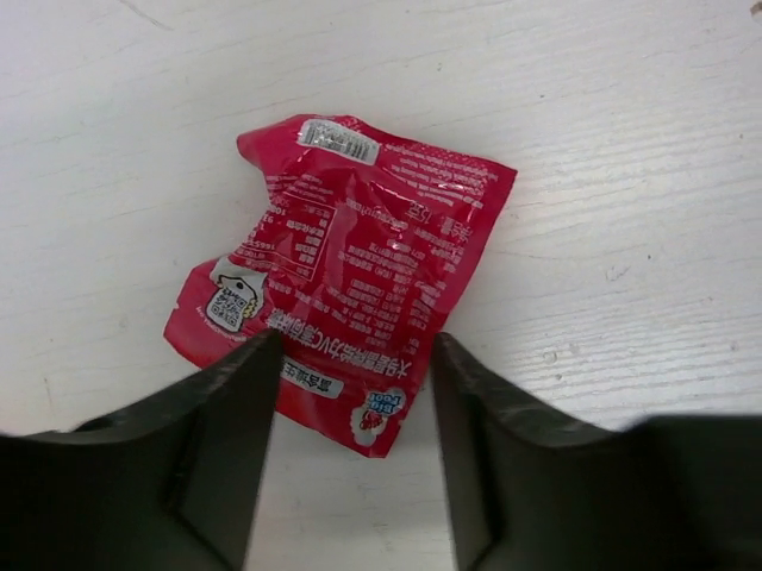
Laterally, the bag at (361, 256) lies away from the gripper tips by 0.1 inches to the right.
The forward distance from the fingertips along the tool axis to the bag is 0.3 inches.
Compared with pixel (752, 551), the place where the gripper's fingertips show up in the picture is higher.
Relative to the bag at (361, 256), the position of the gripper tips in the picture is lower.
